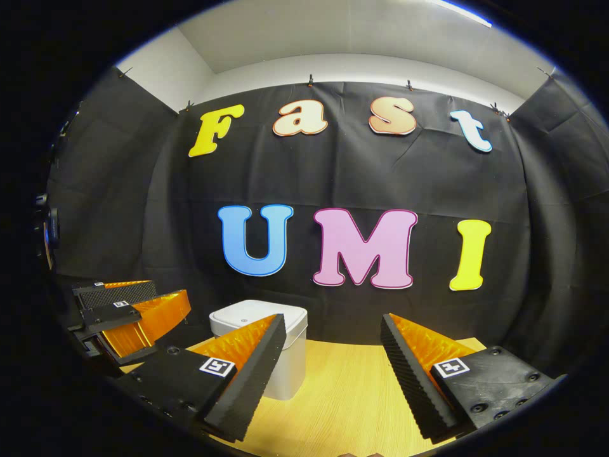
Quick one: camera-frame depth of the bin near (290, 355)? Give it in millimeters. Maybe 374 mm.
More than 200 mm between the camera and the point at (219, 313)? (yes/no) yes
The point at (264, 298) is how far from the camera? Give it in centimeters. Estimated at 77.1 cm.
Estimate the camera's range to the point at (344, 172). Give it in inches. Looks like 27.1 in.
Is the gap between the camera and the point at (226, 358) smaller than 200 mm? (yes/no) yes
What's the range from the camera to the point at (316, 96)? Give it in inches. About 29.5 in from the camera.
